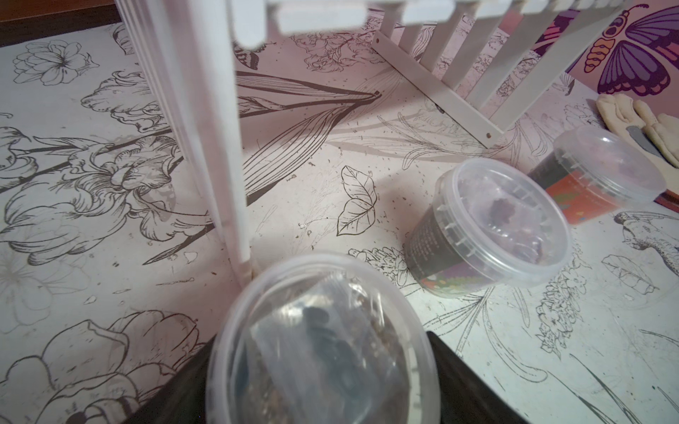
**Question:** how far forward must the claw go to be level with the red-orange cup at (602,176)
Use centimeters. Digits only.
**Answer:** 9.4

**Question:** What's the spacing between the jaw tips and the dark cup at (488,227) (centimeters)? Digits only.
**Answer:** 9.5

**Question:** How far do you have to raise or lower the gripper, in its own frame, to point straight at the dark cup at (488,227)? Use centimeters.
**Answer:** 2.5 up

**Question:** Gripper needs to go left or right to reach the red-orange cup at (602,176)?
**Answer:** right

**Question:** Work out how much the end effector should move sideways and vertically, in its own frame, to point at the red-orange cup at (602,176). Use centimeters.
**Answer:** 19.1 to the right / 3.2 up

